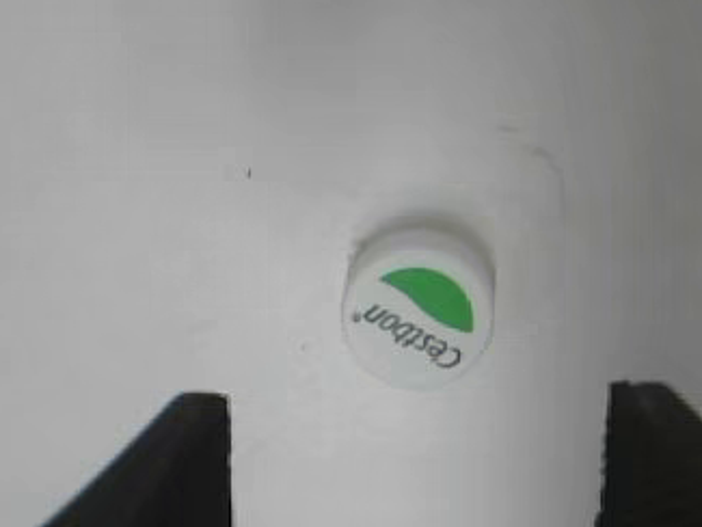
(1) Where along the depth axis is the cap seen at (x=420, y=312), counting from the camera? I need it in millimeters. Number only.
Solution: 204
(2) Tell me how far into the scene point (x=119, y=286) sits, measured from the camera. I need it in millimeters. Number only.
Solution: 218
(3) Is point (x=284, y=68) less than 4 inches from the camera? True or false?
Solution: False
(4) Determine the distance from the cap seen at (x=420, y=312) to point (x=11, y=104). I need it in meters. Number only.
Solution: 0.087
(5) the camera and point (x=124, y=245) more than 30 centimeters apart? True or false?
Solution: False
